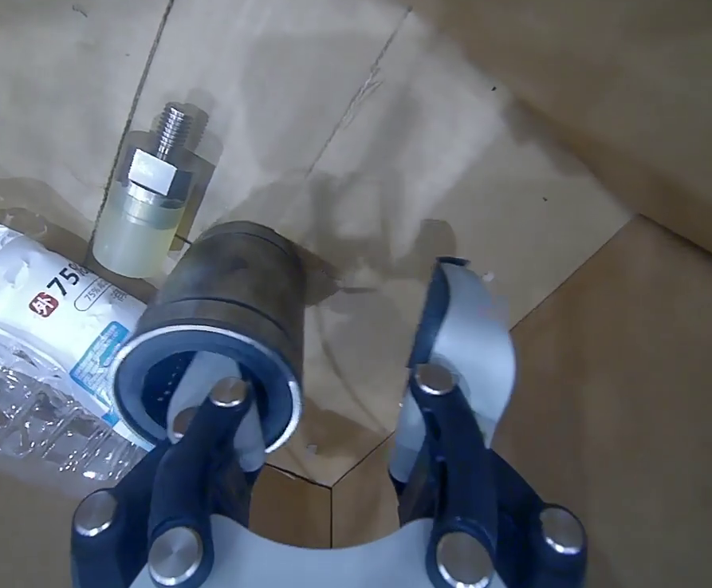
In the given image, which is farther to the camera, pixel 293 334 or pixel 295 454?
pixel 295 454

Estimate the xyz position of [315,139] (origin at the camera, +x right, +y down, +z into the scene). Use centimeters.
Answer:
(-1.5, -5.5, 13.7)

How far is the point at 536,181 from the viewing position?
0.150 metres

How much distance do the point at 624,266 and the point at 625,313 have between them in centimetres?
2.0

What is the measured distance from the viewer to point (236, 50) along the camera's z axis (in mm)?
118

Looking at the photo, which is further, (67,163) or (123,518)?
(67,163)

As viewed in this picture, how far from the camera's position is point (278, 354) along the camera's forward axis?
114 millimetres

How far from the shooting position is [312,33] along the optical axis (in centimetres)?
11.7

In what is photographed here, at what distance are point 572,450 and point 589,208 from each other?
0.296 ft

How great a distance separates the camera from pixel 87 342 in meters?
0.142

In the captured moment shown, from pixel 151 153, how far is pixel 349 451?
196 mm

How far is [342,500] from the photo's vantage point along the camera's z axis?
0.793ft

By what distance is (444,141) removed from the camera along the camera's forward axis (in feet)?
0.458

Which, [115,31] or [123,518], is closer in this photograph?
[123,518]

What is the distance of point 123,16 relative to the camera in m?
0.110

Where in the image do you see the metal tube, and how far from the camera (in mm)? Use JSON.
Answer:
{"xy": [235, 297], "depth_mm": 118}

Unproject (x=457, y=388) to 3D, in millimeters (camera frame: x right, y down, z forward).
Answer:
(22, 22, 89)

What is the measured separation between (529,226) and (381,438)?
14.5 centimetres
